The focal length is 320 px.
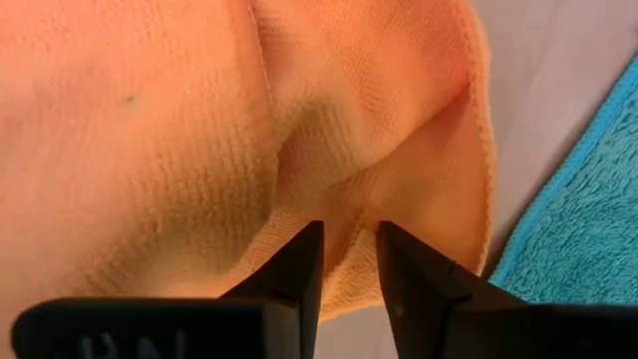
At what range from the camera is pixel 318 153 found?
106 mm

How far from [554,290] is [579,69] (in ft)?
0.283

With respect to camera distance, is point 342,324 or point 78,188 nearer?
point 78,188

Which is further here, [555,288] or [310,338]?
[555,288]

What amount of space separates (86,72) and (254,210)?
2.56 inches

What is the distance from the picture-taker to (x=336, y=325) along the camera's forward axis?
12.8 centimetres

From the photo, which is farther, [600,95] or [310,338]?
[600,95]

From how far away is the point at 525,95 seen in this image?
0.360 ft

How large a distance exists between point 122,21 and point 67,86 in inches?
1.03

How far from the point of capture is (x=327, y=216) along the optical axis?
116mm

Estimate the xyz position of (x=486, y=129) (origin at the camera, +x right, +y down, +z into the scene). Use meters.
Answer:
(0.056, -0.018, 0.108)

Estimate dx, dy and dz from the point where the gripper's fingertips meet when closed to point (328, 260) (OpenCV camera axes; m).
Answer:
(-0.008, 0.009, 0.008)

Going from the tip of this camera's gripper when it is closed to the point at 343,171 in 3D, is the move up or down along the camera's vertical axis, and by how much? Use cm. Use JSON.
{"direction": "up", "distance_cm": 2.3}

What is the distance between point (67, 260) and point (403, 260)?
102 mm

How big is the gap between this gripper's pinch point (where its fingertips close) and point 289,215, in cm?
2.3

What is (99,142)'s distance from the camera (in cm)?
9.7

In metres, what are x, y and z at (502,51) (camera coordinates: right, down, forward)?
(0.059, -0.043, 0.105)

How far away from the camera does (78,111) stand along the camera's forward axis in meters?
0.097

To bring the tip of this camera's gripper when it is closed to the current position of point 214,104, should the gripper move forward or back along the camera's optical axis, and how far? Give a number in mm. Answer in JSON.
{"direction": "back", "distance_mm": 19}

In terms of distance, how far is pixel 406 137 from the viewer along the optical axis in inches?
4.35

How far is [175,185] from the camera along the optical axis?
9.4 centimetres

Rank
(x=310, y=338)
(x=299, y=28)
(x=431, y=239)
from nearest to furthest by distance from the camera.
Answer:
(x=310, y=338), (x=299, y=28), (x=431, y=239)

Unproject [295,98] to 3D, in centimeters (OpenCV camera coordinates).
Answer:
(-0.8, -2.6, 9.9)

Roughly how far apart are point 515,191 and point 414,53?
0.064 metres

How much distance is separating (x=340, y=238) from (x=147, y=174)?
6.6cm

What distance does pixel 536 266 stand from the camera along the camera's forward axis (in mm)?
127

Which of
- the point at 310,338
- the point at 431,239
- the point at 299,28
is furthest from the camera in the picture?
the point at 431,239
